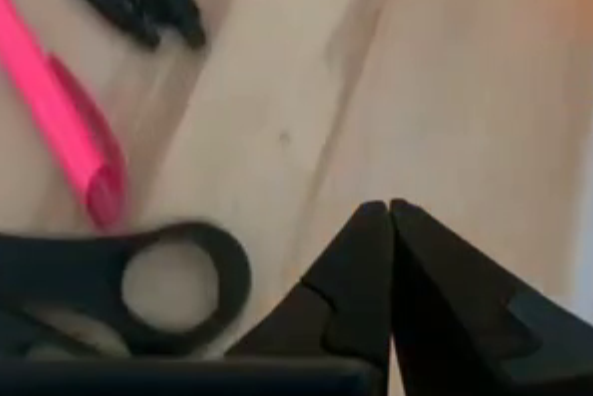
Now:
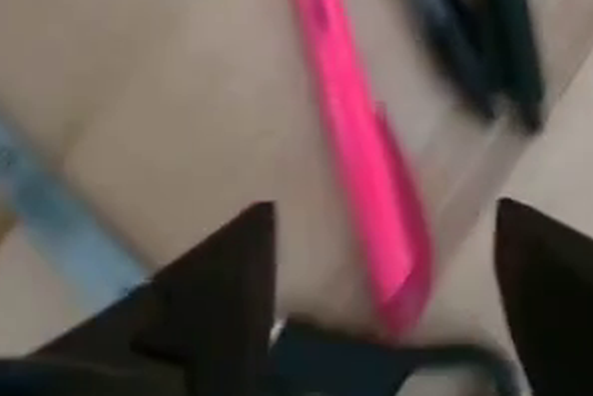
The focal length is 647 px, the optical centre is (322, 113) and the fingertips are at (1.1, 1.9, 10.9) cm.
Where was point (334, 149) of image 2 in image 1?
[17, 91]
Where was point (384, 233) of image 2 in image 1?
[69, 143]
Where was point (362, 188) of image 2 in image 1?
[43, 114]
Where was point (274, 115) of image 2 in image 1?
out of view
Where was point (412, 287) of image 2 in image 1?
[107, 183]
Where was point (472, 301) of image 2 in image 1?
[184, 192]
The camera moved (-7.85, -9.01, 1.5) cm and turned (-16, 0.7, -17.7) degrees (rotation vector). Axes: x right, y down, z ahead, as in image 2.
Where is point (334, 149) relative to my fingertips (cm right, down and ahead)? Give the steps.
Same point in image 1: (17, 91)
Lens distortion: small
With the camera's turn undone = (17, 91) rotated by (16, -0.7, 17.7) degrees = (37, -198)
Disparity in y = -198 - 149 = -347 px
Pixels from centre = -198 - 113 = -311 px
Depth = (focal length * move down - pixels from centre * move ahead) / disparity = (647 * (-9.01) - (-311) * 1.5) / (-347) = (-5829.47 - (-466.5)) / (-347) = -5362.97 / (-347) = 15.5 cm
Right of the camera = (x - centre x) * depth / focal length = (334 - 322) * 15.5 / 647 = 0.3 cm
Down from the camera = (y - centre y) * depth / focal length = (149 - 113) * 15.5 / 647 = 0.9 cm
Offset = (right, down, depth) - fingertips = (0.3, 0.9, 15.5) - (1.1, 1.9, 10.9) = (-0.8, -1.0, 4.6) cm
Would closing now pinch that exact spot? no
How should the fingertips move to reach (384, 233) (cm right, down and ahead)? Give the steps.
Same point in image 1: (69, 143)
Lens distortion: small
With the camera's turn undone = (69, 143) rotated by (16, -0.7, 17.7) degrees = (80, -123)
Disparity in y = -123 - 233 = -356 px
Pixels from centre = -123 - 113 = -236 px
Depth = (focal length * move down - pixels from centre * move ahead) / disparity = (647 * (-9.01) - (-236) * 1.5) / (-356) = (-5829.47 - (-354)) / (-356) = -5475.47 / (-356) = 15.4 cm
Right of the camera = (x - centre x) * depth / focal length = (384 - 322) * 15.4 / 647 = 1.5 cm
Down from the camera = (y - centre y) * depth / focal length = (233 - 113) * 15.4 / 647 = 2.9 cm
Offset = (right, down, depth) - fingertips = (1.5, 2.9, 15.4) - (1.1, 1.9, 10.9) = (0.4, 1.0, 4.5) cm
Would closing now pinch that exact spot? no
